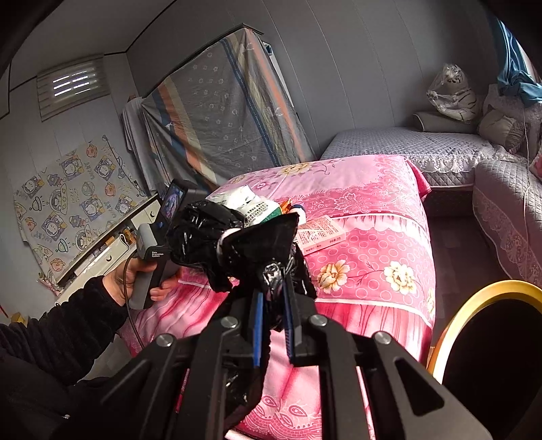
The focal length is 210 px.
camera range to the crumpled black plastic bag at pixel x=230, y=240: 0.1 meters
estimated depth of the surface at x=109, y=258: 1.8 meters
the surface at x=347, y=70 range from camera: 1.4 meters
